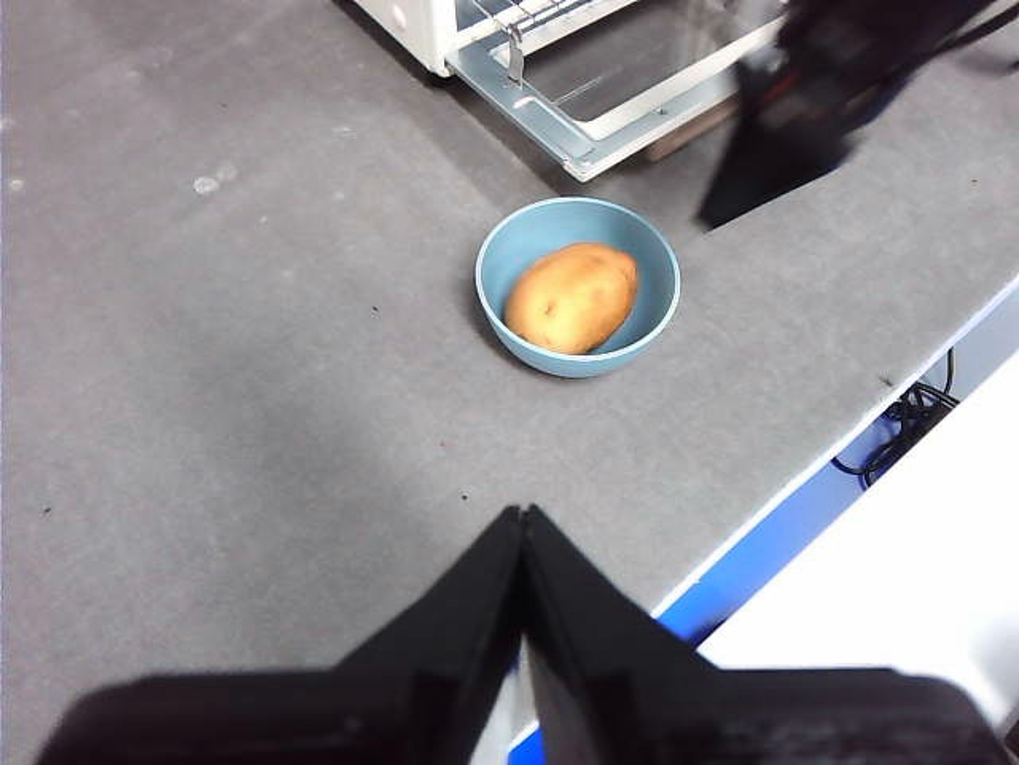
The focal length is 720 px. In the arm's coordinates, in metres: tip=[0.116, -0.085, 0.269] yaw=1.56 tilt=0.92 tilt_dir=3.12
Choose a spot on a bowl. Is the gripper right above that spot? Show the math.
Bowl: at (577, 364)
Where the gripper would land: (521, 745)
Error right in the image ~ 0.033 m
Error up in the image ~ 0.189 m
Image right, in the arm's axes = (cos(yaw), sin(yaw)) = (cos(1.56), sin(1.56)) = (0.011, 1.000)
Image up, in the arm's axes = (-sin(yaw), cos(yaw)) = (-1.000, 0.011)
Move = error right * image right + error up * image up = 0.033 * (0.011, 1.000) + 0.189 * (-1.000, 0.011) = (-0.189, 0.035) m
Target = tip + move = (0.116, -0.085) + (-0.189, 0.035) = (-0.073, -0.050) m
Length of the move = sqrt((-0.189)**2 + 0.035**2) = 0.192 m
Lined up (within 0.02 m)? 0.192 >= 0.02, so no
